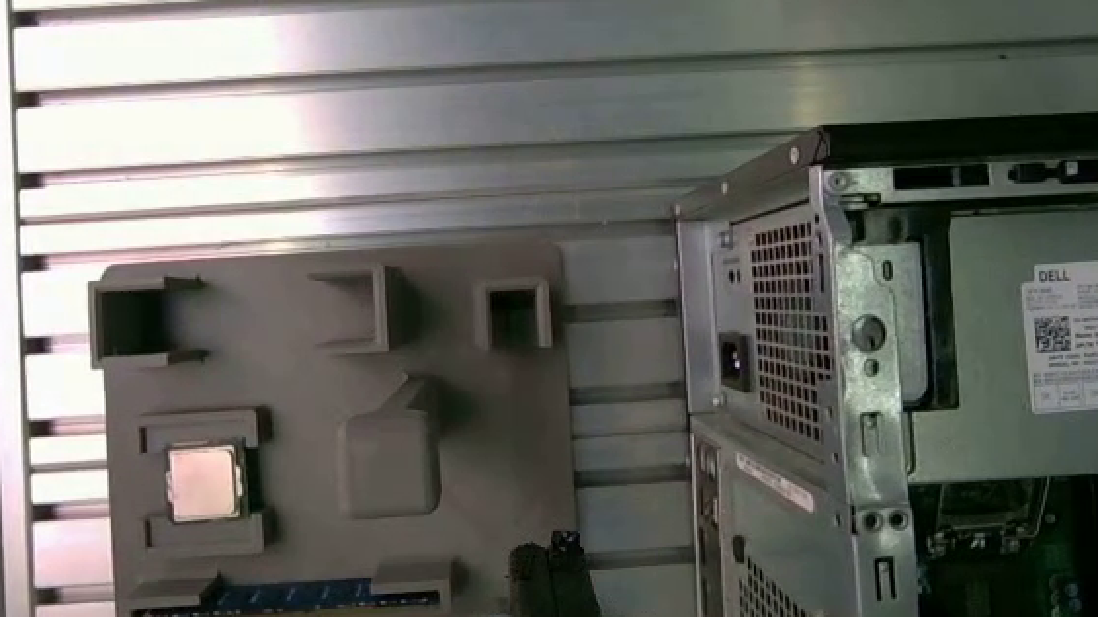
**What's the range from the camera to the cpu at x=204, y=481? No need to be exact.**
14 inches

